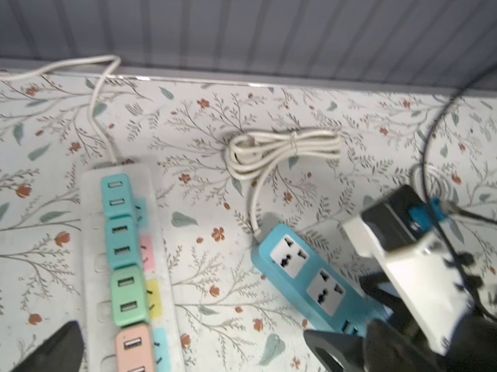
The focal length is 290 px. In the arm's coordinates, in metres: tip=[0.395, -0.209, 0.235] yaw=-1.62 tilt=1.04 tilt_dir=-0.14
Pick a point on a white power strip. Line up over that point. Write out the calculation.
White power strip: at (98, 316)
Spot straight below the gripper: (186, 358)
Offset right in the image ≈ -0.081 m
Offset up in the image ≈ 0.031 m
Image right, in the arm's axes = (cos(yaw), sin(yaw)) = (cos(-1.62), sin(-1.62)) = (-0.049, -0.999)
Image up, in the arm's axes = (-sin(yaw), cos(yaw)) = (0.999, -0.049)
Move = offset right * image right + offset up * image up = -0.081 * (-0.049, -0.999) + 0.031 * (0.999, -0.049) = (0.035, 0.079) m
Goal = tip + move = (0.395, -0.209) + (0.035, 0.079) = (0.430, -0.130) m
Length of the move = sqrt(0.035^2 + 0.079^2) = 0.086 m
Lined up already (within 0.02 m)? 0.086 >= 0.02, so no
